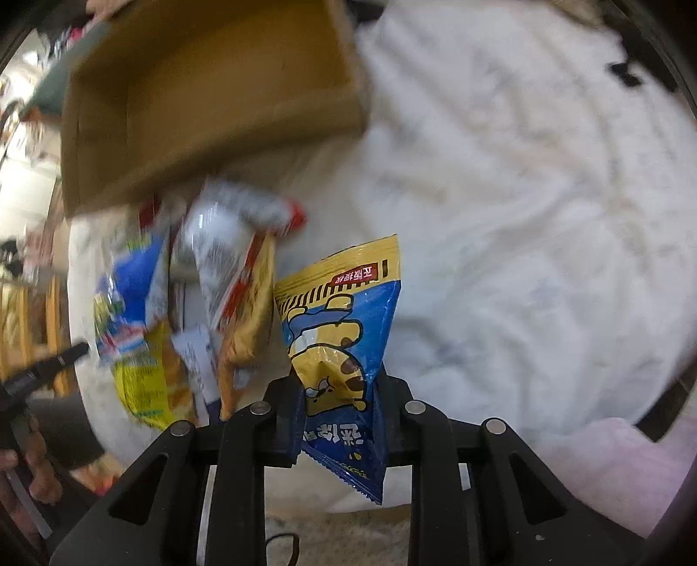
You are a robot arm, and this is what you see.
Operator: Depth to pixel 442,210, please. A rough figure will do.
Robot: Around 15 cm.
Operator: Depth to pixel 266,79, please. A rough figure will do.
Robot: Around 18 cm.
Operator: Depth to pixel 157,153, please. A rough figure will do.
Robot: Around 21 cm.
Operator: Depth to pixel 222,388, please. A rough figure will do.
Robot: Around 15 cm.
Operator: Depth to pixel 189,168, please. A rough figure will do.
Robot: Around 19 cm.
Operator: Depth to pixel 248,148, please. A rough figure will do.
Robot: Around 18 cm.
